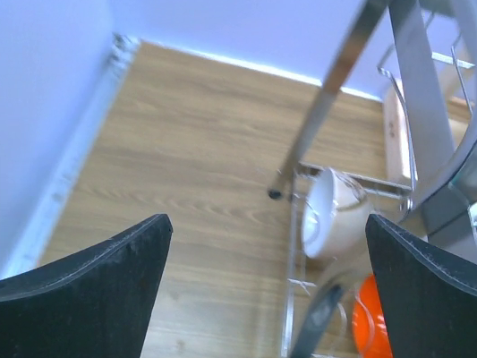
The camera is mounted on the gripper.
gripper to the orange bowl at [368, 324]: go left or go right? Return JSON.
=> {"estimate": "right"}
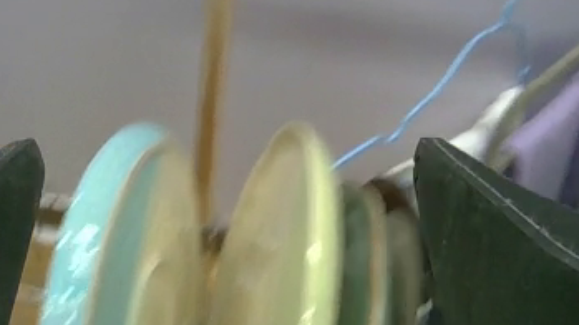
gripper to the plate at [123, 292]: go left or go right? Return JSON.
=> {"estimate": "left"}
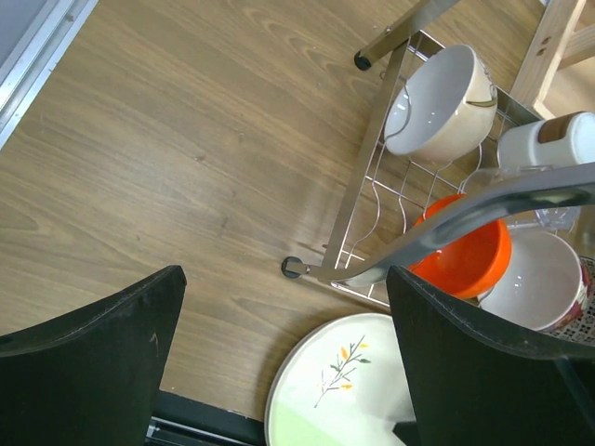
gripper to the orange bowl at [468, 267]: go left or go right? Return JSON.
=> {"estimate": "right"}
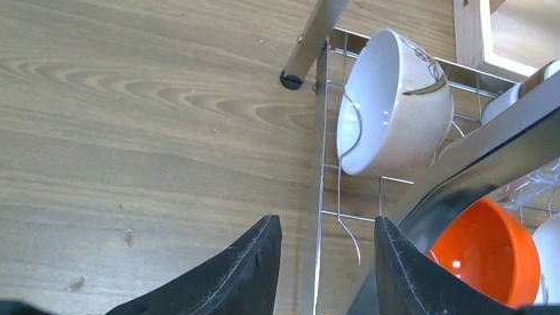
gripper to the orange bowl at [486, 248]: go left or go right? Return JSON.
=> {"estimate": "right"}
